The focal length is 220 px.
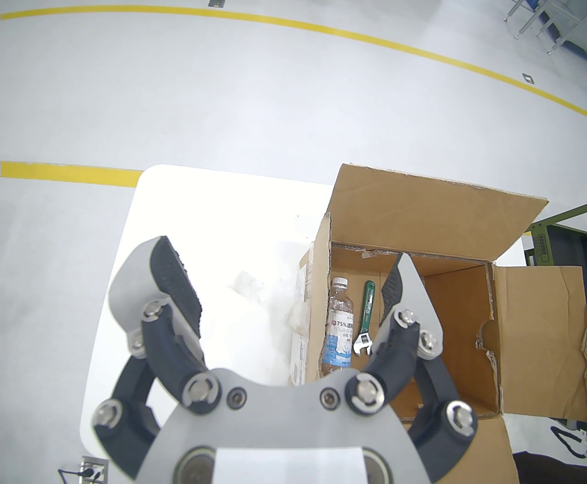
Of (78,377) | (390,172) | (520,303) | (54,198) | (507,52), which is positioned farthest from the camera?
(507,52)

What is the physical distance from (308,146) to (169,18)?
1.42 m

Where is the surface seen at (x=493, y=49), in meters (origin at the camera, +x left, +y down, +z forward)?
(-2.009, -1.887, 1.844)

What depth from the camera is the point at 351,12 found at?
1.67 m

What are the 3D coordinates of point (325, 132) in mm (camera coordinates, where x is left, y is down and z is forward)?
(-243, -682, 1327)

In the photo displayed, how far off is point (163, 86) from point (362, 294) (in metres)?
1.61

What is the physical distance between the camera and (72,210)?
103.1 centimetres

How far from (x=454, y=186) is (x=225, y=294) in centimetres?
41.5

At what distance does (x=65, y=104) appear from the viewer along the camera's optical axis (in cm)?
116.6

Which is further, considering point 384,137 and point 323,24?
point 323,24

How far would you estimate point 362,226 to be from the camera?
30.6cm

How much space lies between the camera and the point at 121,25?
1361 mm

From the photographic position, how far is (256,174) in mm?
1200

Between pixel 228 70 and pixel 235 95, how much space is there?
210mm

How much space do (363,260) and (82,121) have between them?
166.8 centimetres

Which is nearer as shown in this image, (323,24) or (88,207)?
(88,207)

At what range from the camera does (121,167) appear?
1118 millimetres

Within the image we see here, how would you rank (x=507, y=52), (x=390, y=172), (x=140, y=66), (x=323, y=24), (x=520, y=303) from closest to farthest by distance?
(x=390, y=172)
(x=520, y=303)
(x=140, y=66)
(x=323, y=24)
(x=507, y=52)

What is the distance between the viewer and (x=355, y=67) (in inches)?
59.17

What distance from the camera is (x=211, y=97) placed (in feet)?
4.24

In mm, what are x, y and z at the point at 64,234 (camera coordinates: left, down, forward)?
(1071, -44, 997)

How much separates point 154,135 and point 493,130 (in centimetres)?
233.9

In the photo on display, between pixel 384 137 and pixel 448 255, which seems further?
pixel 384 137
